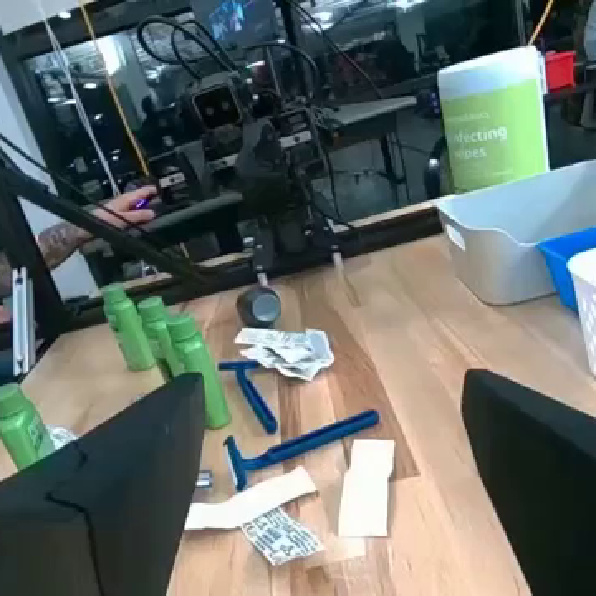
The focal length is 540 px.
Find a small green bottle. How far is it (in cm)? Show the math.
Pixel: (121, 312)
Opposite edges: (110, 284), (144, 369)
Span in the image = √((144 − 110)² + (369 − 284)²) = 92 px
Real span ≈ 9.9 cm
Depth = focal length × real span ÷ span in the image = 540 × 9.9 ÷ 92 = 58.1 cm
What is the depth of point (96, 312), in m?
0.782
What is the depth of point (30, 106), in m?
2.864
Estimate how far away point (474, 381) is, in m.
0.102
